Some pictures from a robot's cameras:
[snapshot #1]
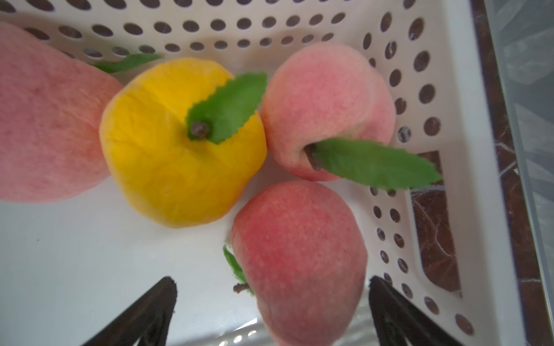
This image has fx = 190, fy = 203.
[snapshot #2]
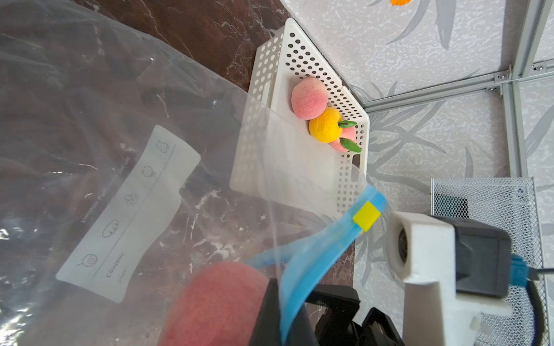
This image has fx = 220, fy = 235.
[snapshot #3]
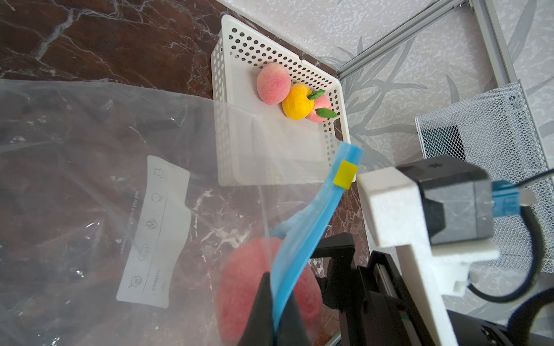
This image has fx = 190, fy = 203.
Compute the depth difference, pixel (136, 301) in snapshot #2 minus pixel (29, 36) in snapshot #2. 6.1 centimeters behind.
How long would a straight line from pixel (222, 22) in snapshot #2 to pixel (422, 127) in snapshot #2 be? Somewhere around 66.1 centimeters.
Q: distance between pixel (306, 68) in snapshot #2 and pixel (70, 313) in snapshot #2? ~44.1 centimeters
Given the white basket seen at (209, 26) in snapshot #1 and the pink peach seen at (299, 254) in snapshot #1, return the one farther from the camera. The white basket, by depth.
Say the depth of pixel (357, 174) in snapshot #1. Roughly 8.5 centimeters from the viewpoint.
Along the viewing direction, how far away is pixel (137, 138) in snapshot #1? 7.8 centimeters, roughly.
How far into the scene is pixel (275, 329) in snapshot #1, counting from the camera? It's 8.5 centimeters away.
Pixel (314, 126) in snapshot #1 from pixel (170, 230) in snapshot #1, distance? About 11.4 centimeters.
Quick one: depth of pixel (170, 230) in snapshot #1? Roughly 13.4 centimeters from the viewpoint.
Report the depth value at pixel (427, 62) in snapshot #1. About 9.2 centimeters.
